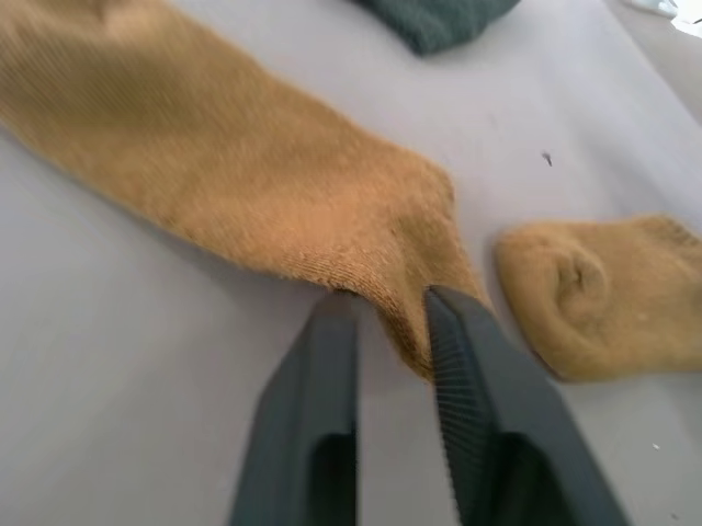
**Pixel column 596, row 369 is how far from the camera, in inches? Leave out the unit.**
6.2

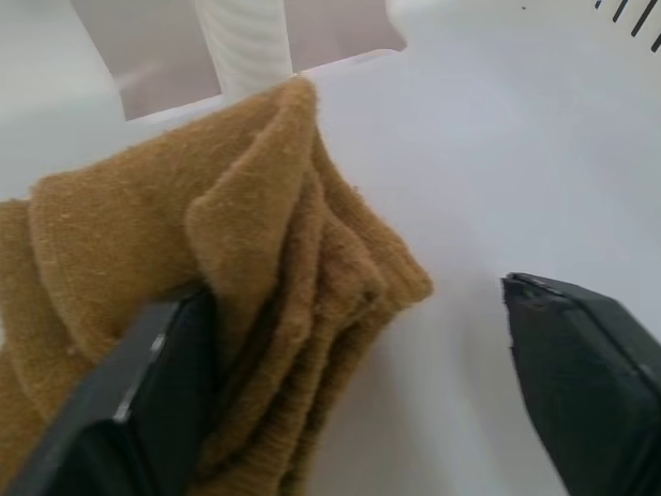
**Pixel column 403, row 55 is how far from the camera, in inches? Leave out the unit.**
6.3

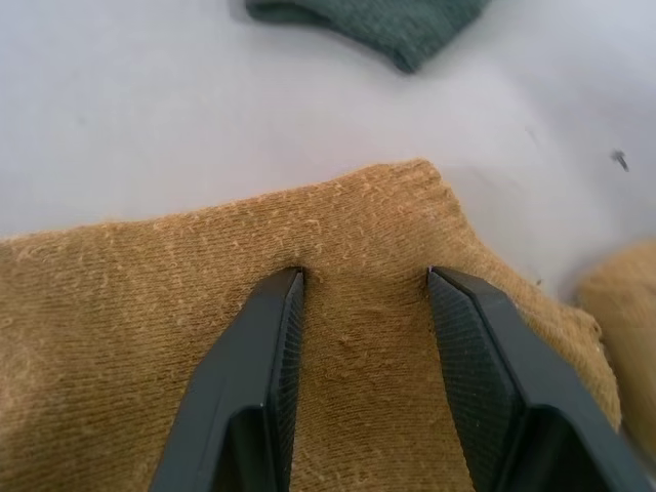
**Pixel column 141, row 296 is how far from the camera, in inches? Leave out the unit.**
3.4

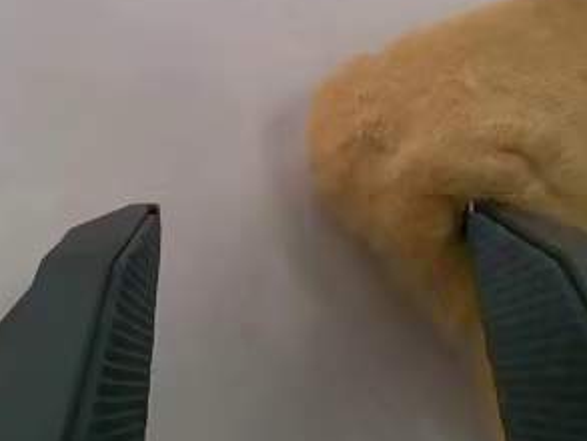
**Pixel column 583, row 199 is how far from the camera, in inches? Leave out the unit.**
4.7

